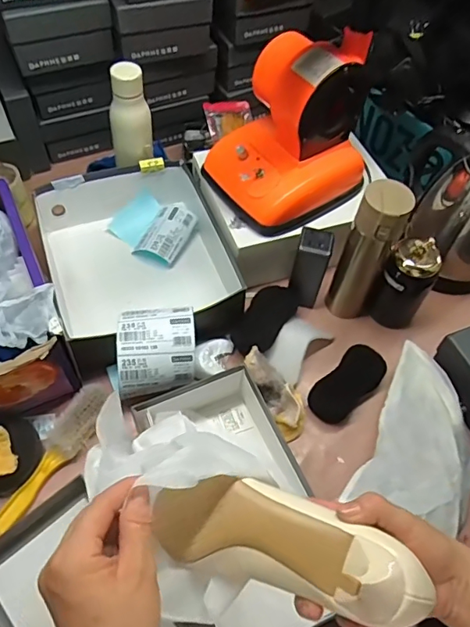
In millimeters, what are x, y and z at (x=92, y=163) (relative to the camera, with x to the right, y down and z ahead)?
(-265, -278, 918)

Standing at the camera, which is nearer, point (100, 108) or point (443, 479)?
point (443, 479)

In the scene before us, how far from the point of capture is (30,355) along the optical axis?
576 mm

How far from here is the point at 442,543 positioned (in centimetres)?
35.8

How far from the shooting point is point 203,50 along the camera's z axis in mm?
869

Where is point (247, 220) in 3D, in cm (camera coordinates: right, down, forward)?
(1.9, -13.9, 74.1)

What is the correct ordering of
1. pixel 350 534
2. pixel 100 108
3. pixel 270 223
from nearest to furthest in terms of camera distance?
1. pixel 350 534
2. pixel 270 223
3. pixel 100 108

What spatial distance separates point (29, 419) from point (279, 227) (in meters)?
0.447

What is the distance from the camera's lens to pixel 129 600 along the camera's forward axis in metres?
0.291

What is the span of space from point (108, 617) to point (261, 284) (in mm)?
586

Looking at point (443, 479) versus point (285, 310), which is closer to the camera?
point (443, 479)

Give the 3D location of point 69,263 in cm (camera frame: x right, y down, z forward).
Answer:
(-27.7, -8.3, 82.3)

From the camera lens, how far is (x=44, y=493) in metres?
0.616

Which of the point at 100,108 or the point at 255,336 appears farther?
the point at 100,108

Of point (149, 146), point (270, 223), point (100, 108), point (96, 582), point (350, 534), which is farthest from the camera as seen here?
point (100, 108)

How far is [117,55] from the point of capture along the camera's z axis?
32.36 inches

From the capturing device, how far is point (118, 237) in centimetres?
85.5

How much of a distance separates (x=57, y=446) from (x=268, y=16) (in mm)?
785

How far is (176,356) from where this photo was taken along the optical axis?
2.137 ft

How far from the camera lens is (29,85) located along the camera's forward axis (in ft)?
2.725

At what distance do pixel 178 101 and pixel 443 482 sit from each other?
2.591 feet

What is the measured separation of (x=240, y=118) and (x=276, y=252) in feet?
0.971

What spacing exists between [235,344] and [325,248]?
19.6cm
